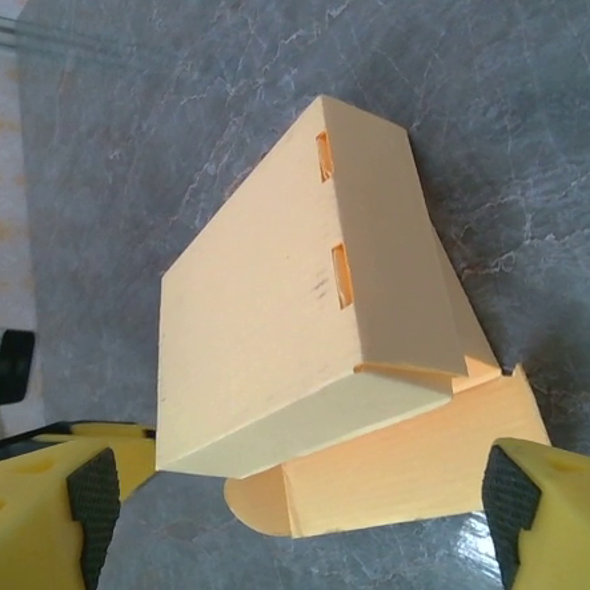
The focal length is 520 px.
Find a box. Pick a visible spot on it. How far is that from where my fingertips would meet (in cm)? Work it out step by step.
Where the fingertips would meet: at (299, 461), depth ≈ 9.3 cm
Box: at (265, 310), depth ≈ 18.3 cm
Forward = object depth - fingertip depth = 18.3 - 9.3 = 9.0 cm
Right of the fingertips ≈ -1.1 cm
Down from the fingertips ≈ -1.9 cm
Distance = sqrt(forward^2 + right^2 + down^2) = sqrt(9.0^2 + (-1.1)^2 + (-1.9)^2) = 9.3 cm
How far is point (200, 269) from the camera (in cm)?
24.0
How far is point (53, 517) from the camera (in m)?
0.071
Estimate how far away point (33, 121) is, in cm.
60.1
